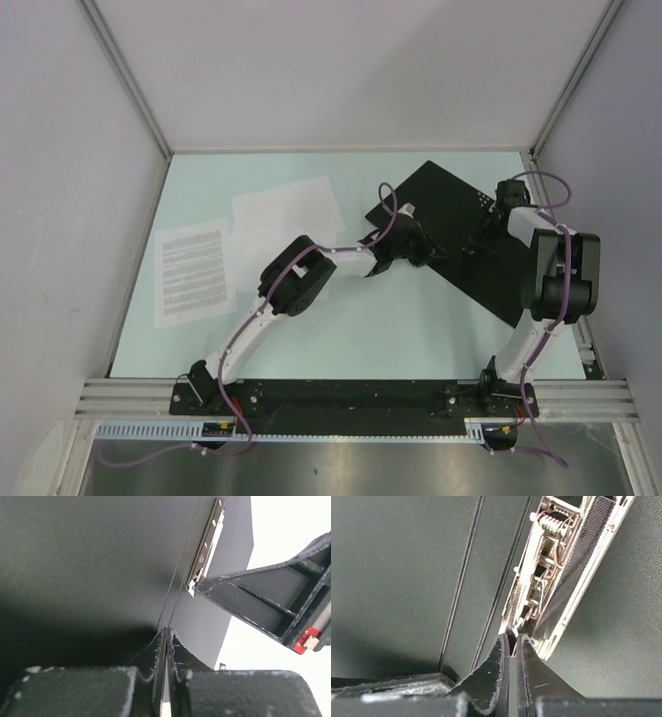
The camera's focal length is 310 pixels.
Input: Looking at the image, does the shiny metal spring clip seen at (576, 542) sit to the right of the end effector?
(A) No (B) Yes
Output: (B) Yes
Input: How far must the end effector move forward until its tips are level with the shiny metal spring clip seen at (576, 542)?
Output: 1.2 cm.
